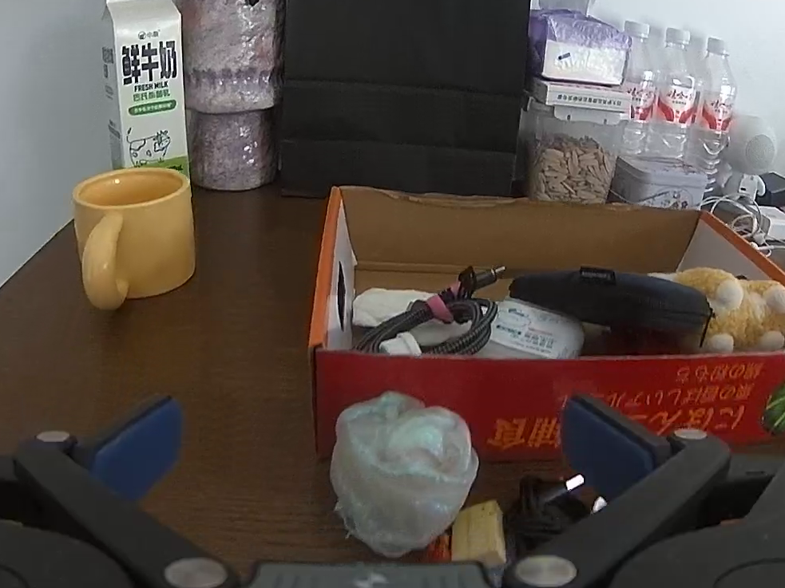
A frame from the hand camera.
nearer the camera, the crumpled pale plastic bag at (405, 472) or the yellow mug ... crumpled pale plastic bag
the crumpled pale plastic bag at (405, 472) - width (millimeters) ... 59
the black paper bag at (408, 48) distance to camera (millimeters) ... 597
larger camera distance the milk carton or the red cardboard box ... milk carton
